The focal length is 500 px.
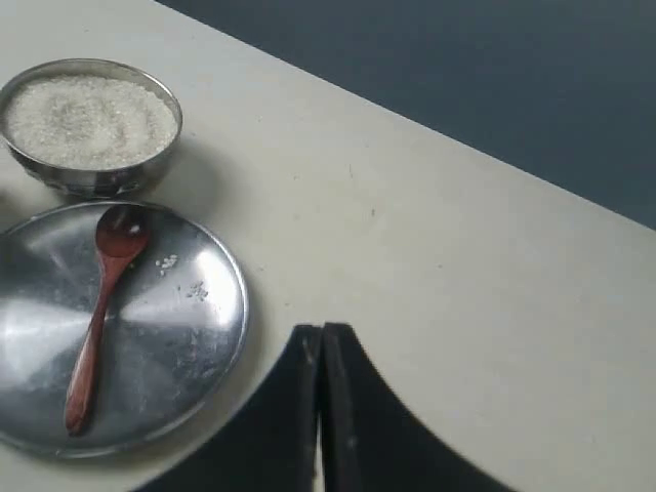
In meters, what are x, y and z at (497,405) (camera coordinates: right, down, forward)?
(0.140, 0.148, 0.417)

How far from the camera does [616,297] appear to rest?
534 millimetres

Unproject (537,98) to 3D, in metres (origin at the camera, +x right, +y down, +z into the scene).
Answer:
(0.321, -0.192, 0.773)

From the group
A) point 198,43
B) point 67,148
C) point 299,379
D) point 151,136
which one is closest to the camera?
point 299,379

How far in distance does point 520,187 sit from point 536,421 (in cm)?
28.9

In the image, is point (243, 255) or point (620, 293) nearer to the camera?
point (243, 255)

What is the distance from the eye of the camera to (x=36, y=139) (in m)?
0.389

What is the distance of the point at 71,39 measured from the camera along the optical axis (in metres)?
0.567

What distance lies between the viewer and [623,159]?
807 millimetres

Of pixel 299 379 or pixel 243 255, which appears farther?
pixel 243 255

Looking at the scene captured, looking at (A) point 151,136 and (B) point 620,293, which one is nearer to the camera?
(A) point 151,136

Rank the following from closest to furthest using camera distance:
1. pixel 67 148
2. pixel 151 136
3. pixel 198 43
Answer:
pixel 67 148 → pixel 151 136 → pixel 198 43

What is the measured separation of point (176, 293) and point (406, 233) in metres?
0.234

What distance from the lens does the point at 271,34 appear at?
81.0 cm

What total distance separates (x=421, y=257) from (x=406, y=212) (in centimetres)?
5.7

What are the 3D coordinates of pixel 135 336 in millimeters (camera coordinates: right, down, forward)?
(-139, 82, 371)

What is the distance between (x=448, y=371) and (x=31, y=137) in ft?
1.245

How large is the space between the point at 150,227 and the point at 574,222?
468 mm

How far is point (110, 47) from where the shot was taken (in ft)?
1.888

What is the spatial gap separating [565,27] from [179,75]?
513 millimetres

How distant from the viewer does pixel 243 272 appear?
0.433 meters

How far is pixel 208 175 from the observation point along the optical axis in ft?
1.615

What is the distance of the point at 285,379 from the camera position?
0.089m
